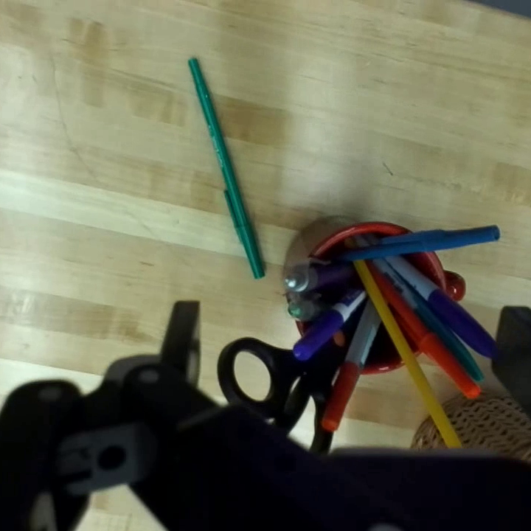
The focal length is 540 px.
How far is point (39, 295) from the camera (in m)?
0.377
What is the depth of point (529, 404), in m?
0.140
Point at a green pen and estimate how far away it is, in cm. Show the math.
Position in the image: (225, 162)
Endpoints: (190, 59), (261, 278)
Size in the image = √((261 - 190)² + (278 - 59)²) = 230 px
Actual size ≈ 15.4 cm
Depth = focal length × actual size / size in the image = 540 × 15.4 / 230 = 36.2 cm
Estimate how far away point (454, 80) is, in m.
0.378
